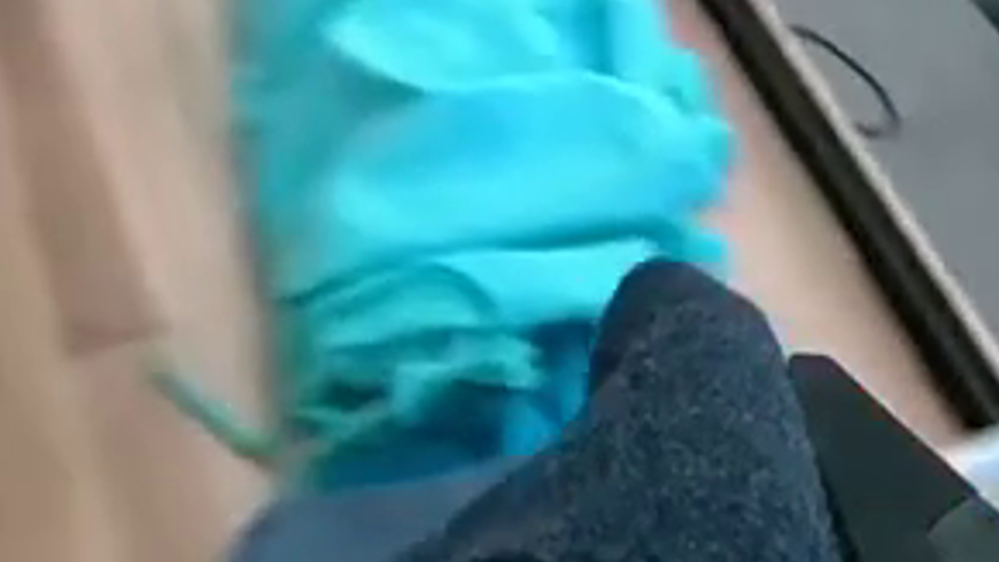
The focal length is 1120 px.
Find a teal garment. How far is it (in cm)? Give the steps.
Pixel: (483, 132)
Edges: (247, 183), (730, 139)
Size in pixels = sqrt((730 - 247)**2 + (183 - 139)**2) = 485 px
Real size ~ 20.6 cm
Distance = focal length * real size / size in pixels = 1120 * 20.6 / 485 = 47.6 cm
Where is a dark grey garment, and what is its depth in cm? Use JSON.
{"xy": [652, 536], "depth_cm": 6.1}
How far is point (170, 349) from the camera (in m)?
0.439
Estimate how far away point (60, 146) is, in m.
0.475
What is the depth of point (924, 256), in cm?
55.5
